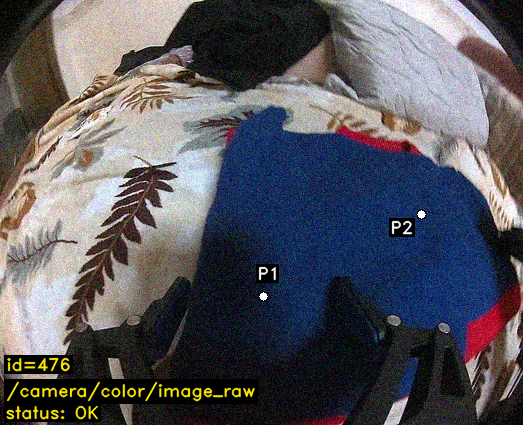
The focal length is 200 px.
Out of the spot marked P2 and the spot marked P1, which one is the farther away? the spot marked P2
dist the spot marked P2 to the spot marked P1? approx. 0.146 metres
